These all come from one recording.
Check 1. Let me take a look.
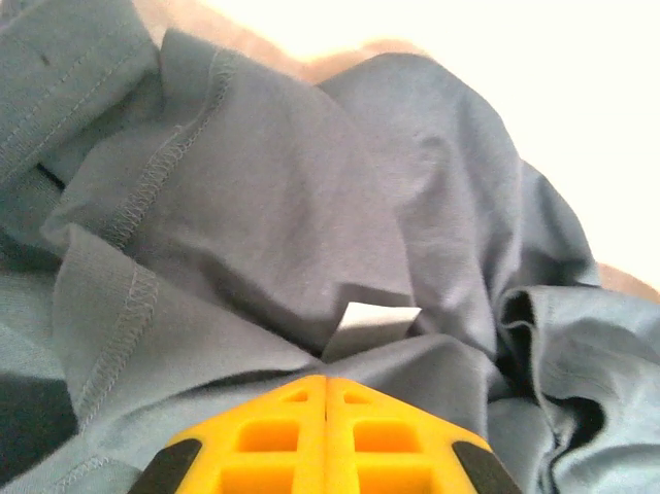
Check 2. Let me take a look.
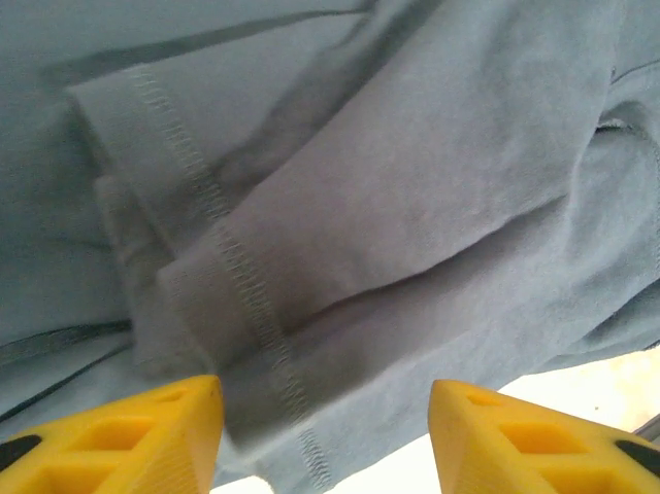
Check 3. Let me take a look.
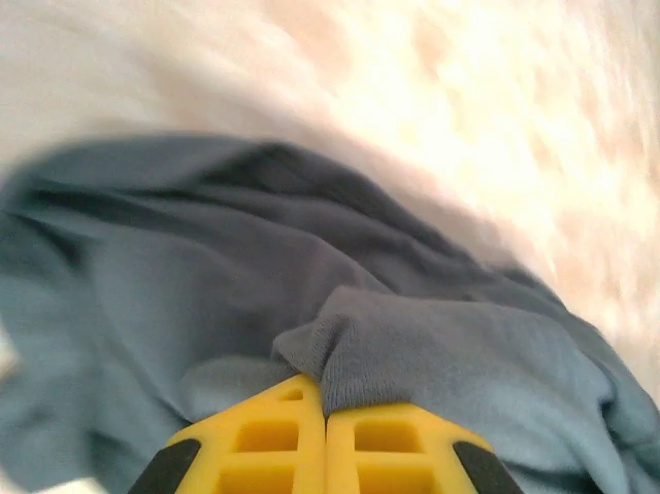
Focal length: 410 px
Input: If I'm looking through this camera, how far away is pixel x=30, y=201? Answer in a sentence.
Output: The depth is 18.9 cm.
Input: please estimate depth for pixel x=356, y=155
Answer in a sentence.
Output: That's 26.3 cm.
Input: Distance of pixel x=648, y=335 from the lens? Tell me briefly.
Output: Around 38.0 cm.
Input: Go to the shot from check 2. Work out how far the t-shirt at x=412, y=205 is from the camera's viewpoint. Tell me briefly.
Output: Around 11.5 cm.
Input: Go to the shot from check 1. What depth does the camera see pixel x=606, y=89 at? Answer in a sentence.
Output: I'd estimate 27.0 cm.
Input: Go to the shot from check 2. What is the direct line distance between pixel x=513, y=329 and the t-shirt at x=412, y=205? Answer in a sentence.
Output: My estimate is 7.6 cm.
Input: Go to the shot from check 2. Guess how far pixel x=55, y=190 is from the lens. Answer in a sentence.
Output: I'd estimate 10.9 cm.
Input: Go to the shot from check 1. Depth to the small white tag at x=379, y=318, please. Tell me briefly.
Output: Approximately 15.1 cm.
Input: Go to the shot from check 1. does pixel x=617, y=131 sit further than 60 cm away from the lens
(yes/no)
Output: No
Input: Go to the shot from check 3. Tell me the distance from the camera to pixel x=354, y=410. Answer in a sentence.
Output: Its depth is about 7.5 cm.
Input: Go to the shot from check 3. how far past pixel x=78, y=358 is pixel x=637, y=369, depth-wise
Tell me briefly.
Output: 18.1 cm farther.
